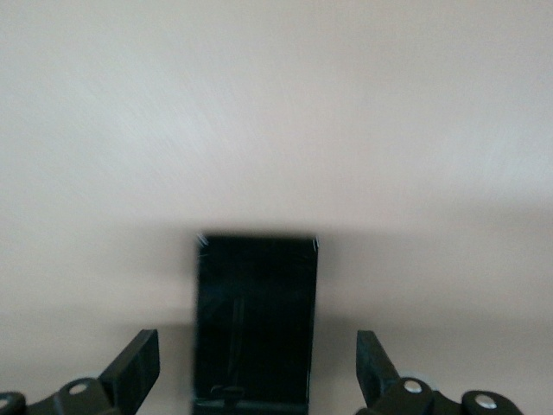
From where the camera is, is the spot at (x=334, y=144) the more distant one compared to the spot at (x=528, y=289)? Return a boolean. false
Depth estimate for the spot at (x=201, y=274), please. 7.0 inches
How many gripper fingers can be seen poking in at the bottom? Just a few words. Two gripper fingers
camera to the long slim black phone at pixel (x=255, y=321) distance pls 7.1 inches
How much farther from the viewer is the spot at (x=267, y=296) than the spot at (x=146, y=384)? 1.7 inches
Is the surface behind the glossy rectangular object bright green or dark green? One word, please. Neither
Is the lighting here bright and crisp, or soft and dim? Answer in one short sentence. The lighting is soft and rather dim, with blurry shadows.
